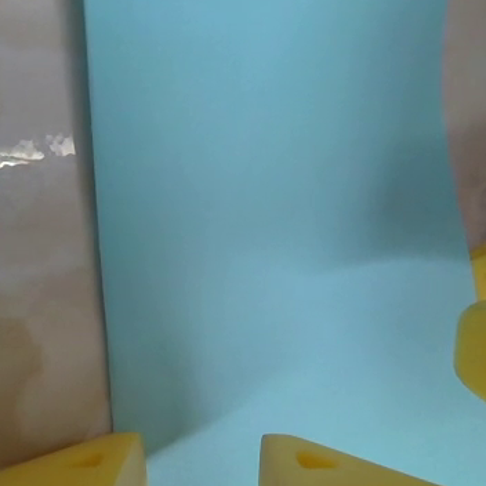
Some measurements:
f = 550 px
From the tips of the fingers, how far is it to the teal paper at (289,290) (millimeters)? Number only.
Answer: 37
